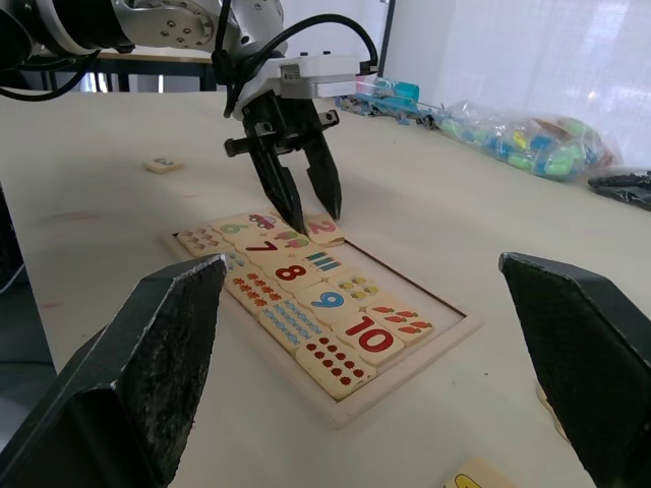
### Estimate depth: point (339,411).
7.4 in or so.

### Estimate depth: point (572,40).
30.7 in or so.

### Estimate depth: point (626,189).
21.2 in or so.

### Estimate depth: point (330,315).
9.6 in or so.

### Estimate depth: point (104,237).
11.8 in or so.

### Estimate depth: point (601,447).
2.6 in or so.

